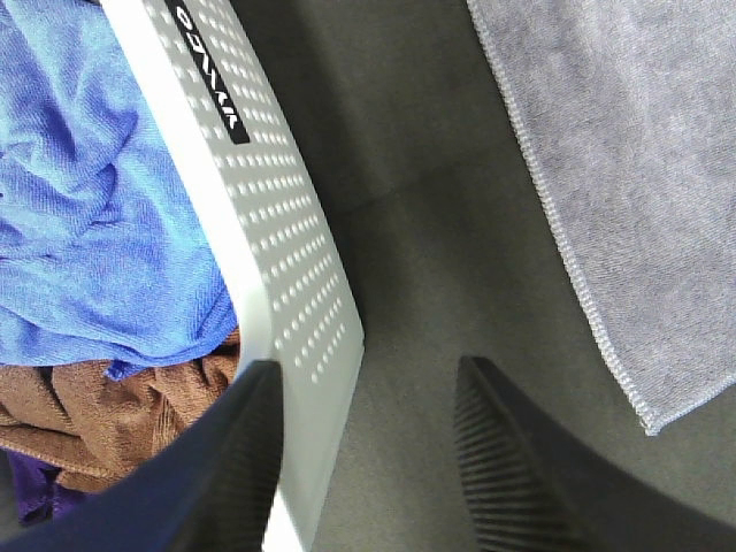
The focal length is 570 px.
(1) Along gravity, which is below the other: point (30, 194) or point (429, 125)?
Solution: point (429, 125)
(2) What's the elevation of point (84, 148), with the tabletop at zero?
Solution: 7.4 cm
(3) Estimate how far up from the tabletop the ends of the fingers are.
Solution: 19.6 cm
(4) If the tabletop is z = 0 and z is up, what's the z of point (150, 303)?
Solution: 6.3 cm
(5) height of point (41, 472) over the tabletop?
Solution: 2.9 cm
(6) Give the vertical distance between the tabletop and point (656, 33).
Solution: 0.0 cm
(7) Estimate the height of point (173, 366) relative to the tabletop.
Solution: 6.1 cm
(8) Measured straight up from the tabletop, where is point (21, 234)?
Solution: 6.7 cm
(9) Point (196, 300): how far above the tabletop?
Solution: 7.1 cm
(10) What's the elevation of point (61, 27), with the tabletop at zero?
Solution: 7.7 cm
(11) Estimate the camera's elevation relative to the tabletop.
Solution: 30.8 cm
